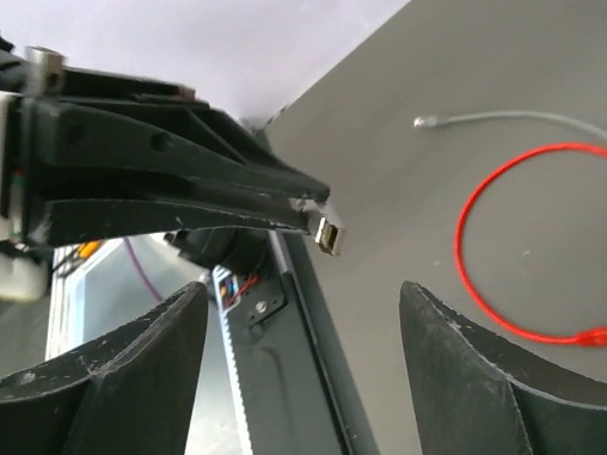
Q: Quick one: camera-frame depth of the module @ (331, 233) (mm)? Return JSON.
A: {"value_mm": 208}
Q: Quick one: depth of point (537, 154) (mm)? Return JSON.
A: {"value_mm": 484}
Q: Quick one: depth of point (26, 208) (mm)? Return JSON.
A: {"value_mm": 179}
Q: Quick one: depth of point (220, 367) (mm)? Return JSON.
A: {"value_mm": 647}
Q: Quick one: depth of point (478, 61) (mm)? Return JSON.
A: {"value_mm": 581}
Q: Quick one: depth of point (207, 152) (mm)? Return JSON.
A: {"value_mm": 202}
